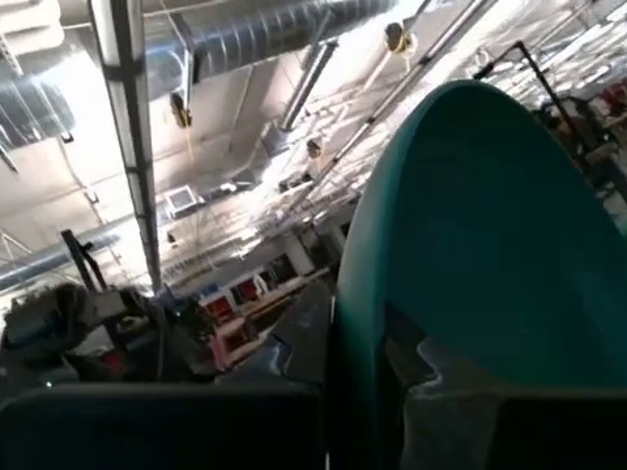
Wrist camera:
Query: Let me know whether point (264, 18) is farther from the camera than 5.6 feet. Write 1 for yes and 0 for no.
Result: 1
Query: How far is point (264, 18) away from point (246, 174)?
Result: Approx. 9 feet.
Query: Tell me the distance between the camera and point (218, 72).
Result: Approx. 10 feet.
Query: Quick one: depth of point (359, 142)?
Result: Approx. 18 feet.
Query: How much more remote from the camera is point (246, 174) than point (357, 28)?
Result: Approx. 6 feet.
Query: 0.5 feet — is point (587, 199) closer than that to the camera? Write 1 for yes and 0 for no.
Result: 0
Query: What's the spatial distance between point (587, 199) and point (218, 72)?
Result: Approx. 11 feet.
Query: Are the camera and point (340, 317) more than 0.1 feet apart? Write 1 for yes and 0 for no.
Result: 1
